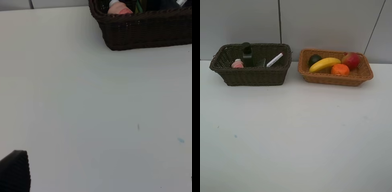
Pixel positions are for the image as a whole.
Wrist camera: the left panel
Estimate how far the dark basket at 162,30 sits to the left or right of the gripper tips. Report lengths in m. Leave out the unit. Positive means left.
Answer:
-0.110
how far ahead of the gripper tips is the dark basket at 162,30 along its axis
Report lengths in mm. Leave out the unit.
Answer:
379
